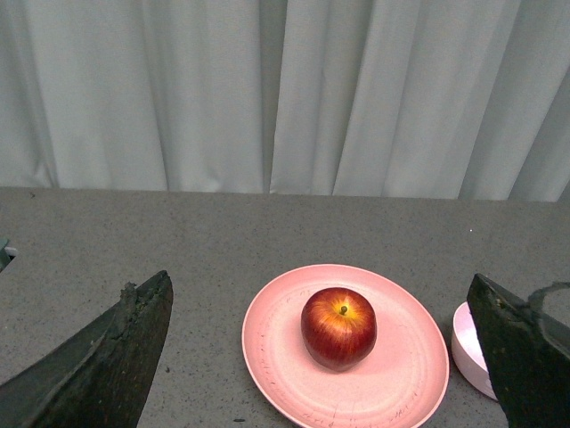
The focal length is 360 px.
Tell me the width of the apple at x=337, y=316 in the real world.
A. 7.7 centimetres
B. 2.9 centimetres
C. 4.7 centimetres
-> A
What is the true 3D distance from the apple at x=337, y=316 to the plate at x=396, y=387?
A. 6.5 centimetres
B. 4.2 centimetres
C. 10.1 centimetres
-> C
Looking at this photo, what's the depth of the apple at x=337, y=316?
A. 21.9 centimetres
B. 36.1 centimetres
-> B
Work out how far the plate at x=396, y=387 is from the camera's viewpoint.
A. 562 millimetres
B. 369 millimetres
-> B
